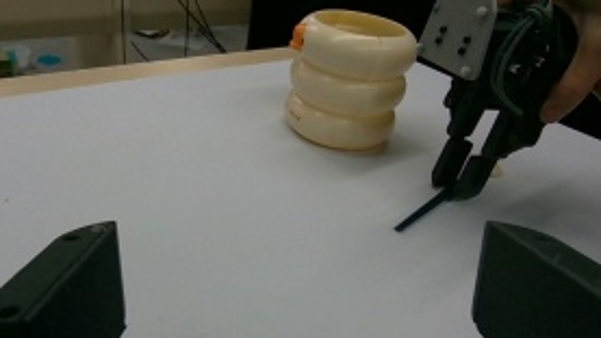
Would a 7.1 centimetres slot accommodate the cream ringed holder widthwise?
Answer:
no
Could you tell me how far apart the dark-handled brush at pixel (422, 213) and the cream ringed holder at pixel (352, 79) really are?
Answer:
11.9 centimetres
